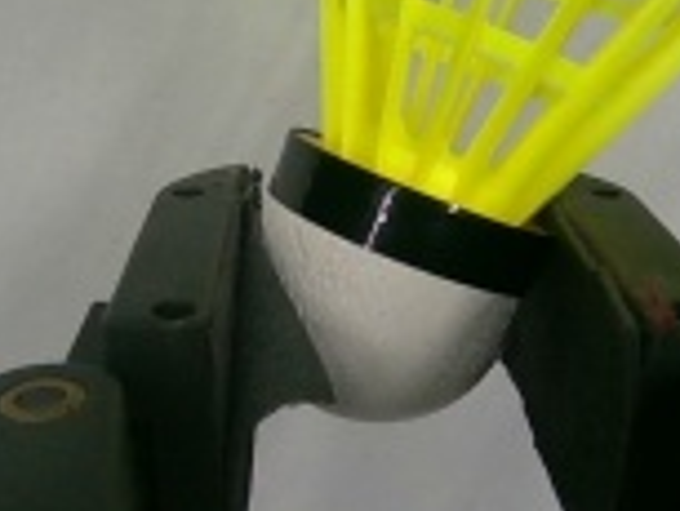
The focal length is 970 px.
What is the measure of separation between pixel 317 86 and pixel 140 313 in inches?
2.90

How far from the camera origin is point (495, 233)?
0.087m

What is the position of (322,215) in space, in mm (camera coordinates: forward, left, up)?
(88, 2, 4)

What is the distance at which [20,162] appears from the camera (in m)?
0.142

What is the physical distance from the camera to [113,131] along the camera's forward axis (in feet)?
0.470

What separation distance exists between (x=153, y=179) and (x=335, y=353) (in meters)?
0.062

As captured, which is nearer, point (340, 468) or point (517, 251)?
point (517, 251)

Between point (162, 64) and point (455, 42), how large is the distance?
7.3 cm

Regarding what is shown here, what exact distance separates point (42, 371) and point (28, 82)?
7.4cm

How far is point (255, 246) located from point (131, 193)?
0.168 ft

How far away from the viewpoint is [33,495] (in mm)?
65

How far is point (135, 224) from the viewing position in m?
0.145

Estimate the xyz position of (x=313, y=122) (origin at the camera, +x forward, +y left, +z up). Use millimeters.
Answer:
(146, 4, 20)

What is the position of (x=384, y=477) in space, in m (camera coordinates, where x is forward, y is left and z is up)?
(0.153, -0.007, -0.036)

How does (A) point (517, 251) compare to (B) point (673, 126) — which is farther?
(B) point (673, 126)

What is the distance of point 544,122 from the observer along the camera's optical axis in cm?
8.1

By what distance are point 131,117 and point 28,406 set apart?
0.076m

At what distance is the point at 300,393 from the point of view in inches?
3.76

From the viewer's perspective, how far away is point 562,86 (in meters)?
0.081

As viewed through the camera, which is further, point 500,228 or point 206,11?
point 206,11

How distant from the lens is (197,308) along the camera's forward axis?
0.081m
